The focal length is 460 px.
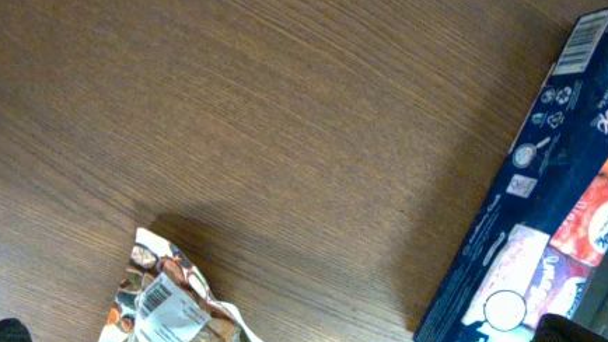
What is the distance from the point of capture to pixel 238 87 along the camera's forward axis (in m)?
0.30

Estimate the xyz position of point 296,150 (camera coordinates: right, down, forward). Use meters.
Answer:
(-0.005, -0.014, 0.314)

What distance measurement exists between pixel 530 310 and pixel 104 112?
0.989 feet

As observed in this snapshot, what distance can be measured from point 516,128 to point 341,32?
0.487 ft

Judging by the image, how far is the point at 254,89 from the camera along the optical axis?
30.6cm

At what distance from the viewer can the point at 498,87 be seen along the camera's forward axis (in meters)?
0.33

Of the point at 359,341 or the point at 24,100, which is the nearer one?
the point at 24,100

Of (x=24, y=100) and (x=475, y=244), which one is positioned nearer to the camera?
(x=24, y=100)

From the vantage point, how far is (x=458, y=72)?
0.33m

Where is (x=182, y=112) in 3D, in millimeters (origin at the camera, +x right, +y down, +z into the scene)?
(-80, -38, 300)

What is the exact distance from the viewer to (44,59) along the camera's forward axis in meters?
0.28

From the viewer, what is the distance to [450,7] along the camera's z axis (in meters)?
0.32

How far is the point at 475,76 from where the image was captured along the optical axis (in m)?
0.33

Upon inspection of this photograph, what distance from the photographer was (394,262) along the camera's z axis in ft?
1.10

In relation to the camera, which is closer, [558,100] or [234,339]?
[234,339]

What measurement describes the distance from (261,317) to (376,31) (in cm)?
21.6

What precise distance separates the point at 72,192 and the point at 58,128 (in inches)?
1.66

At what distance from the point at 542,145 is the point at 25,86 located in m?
0.34

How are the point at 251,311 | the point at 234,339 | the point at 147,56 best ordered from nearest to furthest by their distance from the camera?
the point at 234,339
the point at 147,56
the point at 251,311

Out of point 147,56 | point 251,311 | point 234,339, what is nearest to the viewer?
point 234,339

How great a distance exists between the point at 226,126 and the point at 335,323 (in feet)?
0.53

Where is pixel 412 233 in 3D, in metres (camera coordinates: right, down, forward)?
(0.080, 0.046, 0.334)

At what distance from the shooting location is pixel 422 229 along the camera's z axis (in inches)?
13.19
